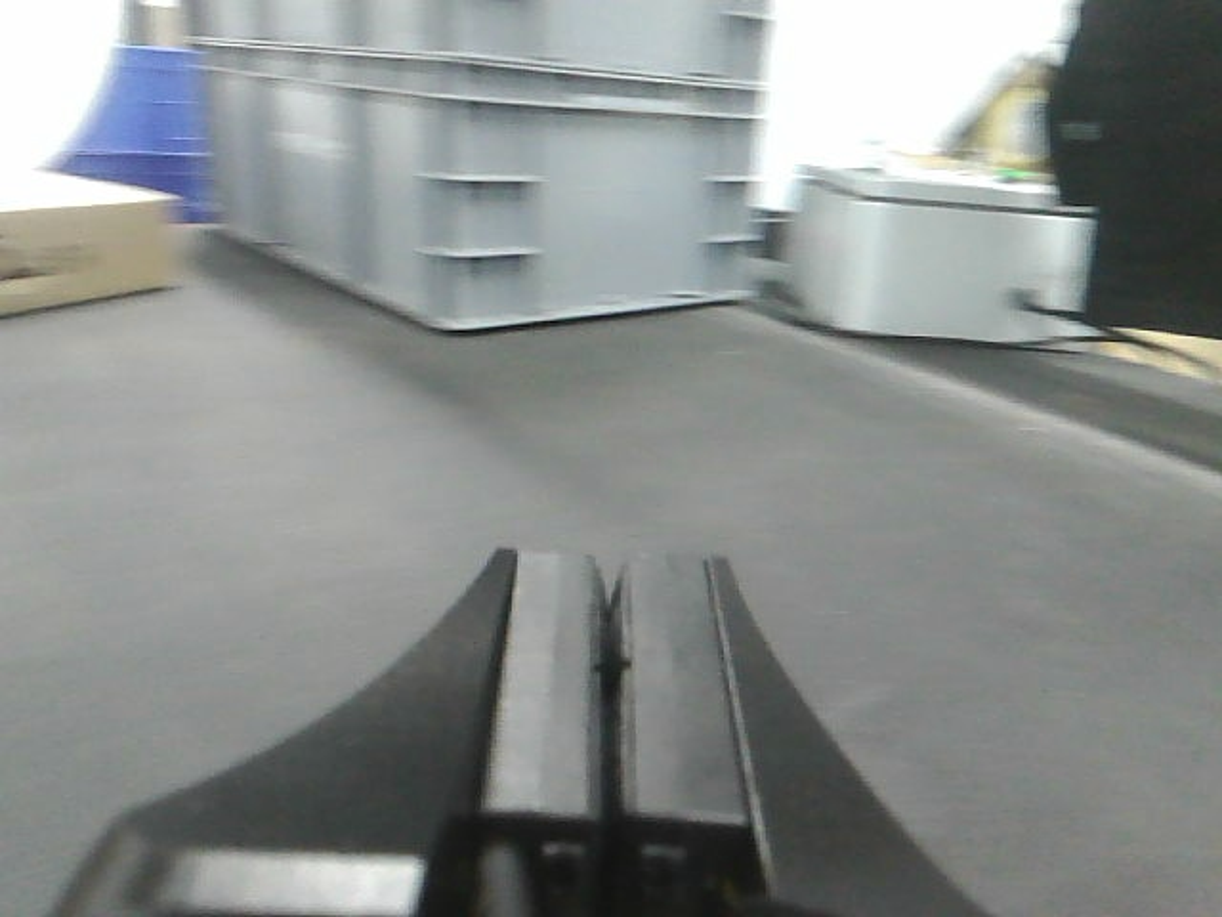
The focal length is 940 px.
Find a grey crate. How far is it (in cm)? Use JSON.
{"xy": [478, 153], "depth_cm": 79.9}
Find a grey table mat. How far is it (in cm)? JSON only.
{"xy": [287, 497], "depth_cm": 49.6}
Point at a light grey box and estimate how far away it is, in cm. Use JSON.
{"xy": [934, 251], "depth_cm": 91.0}
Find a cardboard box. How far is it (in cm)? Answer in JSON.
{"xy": [77, 237], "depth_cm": 82.4}
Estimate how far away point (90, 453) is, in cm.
53.2
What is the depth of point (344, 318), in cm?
85.3
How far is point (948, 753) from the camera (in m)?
0.335
